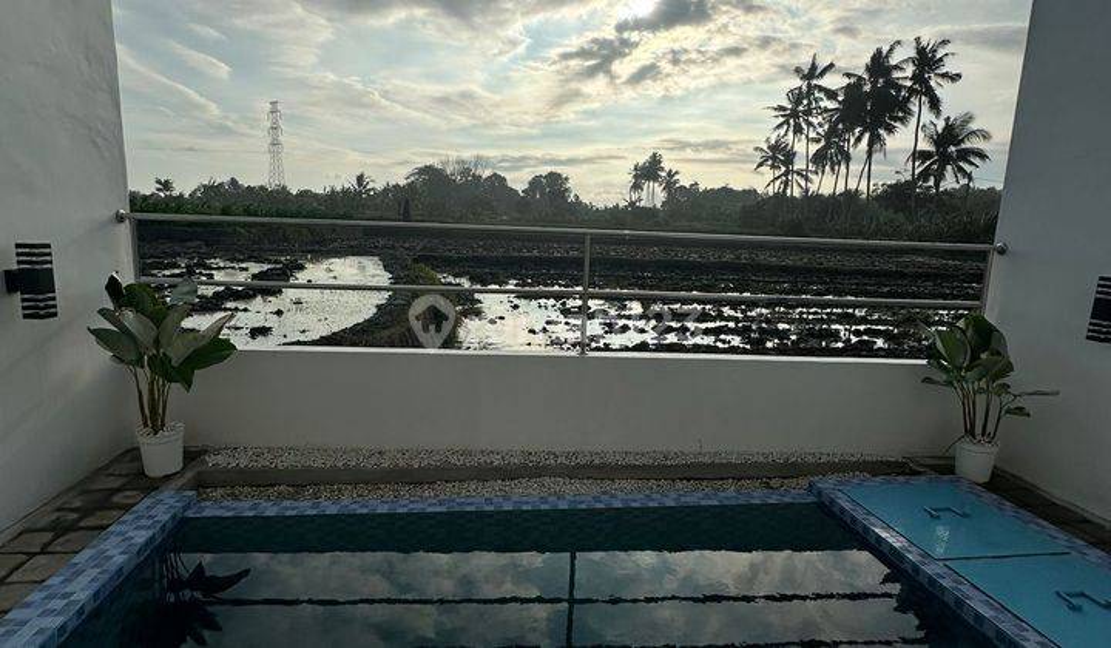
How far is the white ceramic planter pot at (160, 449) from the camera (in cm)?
261.9
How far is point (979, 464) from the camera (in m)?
2.90
